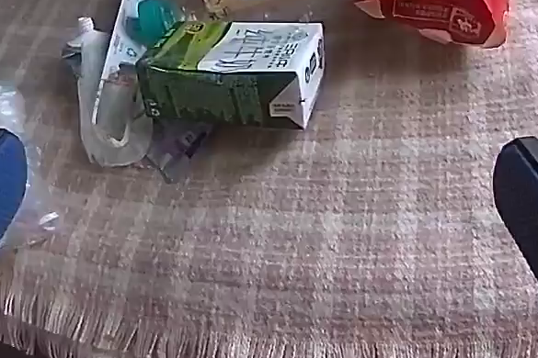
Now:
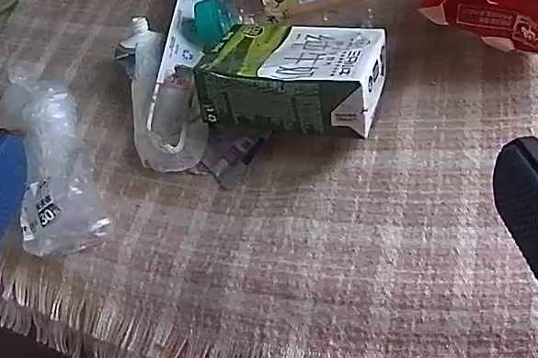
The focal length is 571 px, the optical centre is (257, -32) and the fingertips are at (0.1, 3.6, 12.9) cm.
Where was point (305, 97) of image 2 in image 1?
[244, 89]
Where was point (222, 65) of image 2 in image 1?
[163, 59]
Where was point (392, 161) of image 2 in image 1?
[331, 150]
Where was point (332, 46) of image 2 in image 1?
[270, 40]
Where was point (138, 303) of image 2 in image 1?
[87, 295]
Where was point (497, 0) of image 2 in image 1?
out of view
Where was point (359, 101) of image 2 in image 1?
[296, 91]
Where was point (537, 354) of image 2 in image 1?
[483, 336]
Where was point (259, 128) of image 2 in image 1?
[202, 122]
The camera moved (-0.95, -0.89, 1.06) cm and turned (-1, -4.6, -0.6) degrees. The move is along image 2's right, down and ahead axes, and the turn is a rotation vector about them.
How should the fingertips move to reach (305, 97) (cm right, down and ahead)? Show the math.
Match in image 1: (244, 89)
Lens distortion: too large to triangulate
Depth ≈ 31.5 cm
Right of the camera ≈ 2.7 cm
Down from the camera ≈ 7.3 cm
From the fingertips = (right, down, depth) - fingertips = (2.7, 7.3, 31.5) - (0.1, 3.6, 12.9) = (2.6, 3.7, 18.6) cm
Is that point where the fingertips would close? no
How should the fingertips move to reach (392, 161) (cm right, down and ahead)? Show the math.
Match in image 1: (331, 150)
Lens distortion: too large to triangulate
Depth ≈ 31.2 cm
Right of the camera ≈ 7.8 cm
Down from the camera ≈ 11.2 cm
From the fingertips = (right, down, depth) - fingertips = (7.8, 11.2, 31.2) - (0.1, 3.6, 12.9) = (7.7, 7.6, 18.3) cm
Is that point where the fingertips would close? no
